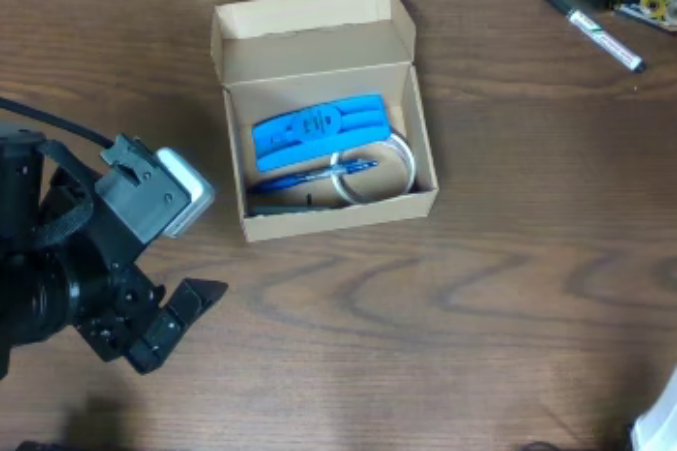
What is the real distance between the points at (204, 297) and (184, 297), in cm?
1.3
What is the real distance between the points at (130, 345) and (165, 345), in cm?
2.2
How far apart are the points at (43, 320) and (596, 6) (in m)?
0.505
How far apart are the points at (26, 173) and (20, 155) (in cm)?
1.1
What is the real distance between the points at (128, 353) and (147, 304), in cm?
5.8
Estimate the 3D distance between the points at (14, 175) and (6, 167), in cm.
0.6
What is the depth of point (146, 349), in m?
0.563
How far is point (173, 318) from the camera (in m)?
0.555
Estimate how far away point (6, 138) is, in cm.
45.8
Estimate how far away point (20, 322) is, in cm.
48.2
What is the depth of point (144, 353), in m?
0.564
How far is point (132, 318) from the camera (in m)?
0.539
